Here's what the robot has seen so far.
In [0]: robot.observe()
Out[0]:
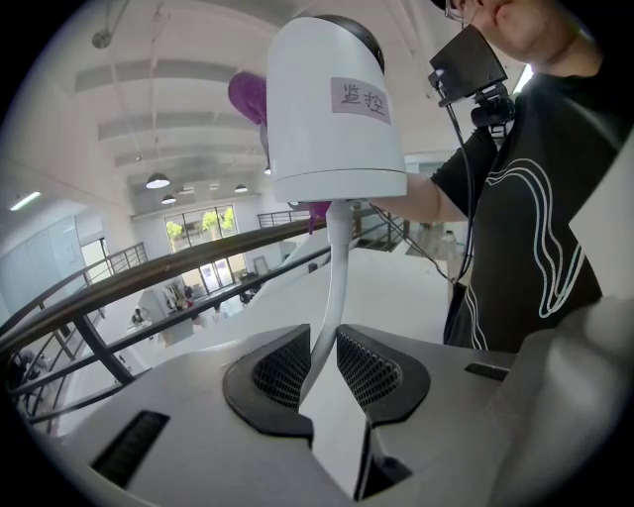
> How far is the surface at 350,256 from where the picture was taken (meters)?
Around 1.0 metres.
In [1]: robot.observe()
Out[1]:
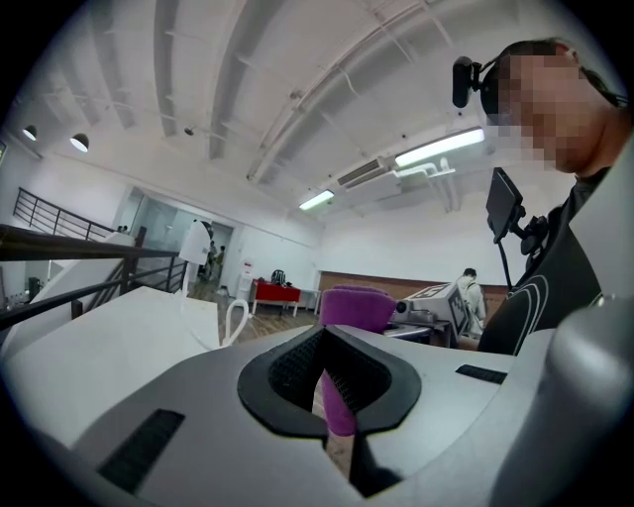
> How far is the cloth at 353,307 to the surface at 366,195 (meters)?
Around 3.0 metres.
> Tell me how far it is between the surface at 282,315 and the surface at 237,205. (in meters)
Around 3.5 metres.
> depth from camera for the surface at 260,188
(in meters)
Around 4.4 metres.
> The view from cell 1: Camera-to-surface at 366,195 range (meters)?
Around 2.8 metres.
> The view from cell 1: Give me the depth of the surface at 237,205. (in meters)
Around 4.1 metres.
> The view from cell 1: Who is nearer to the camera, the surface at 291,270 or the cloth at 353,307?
The cloth at 353,307.
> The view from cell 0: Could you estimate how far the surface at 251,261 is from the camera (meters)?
Around 7.9 metres.
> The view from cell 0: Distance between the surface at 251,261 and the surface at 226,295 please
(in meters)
Around 8.1 metres.
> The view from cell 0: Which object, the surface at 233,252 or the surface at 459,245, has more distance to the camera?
The surface at 459,245.
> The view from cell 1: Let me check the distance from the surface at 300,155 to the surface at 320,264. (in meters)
Around 3.5 metres.
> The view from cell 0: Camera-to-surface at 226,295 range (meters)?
Around 0.6 metres.
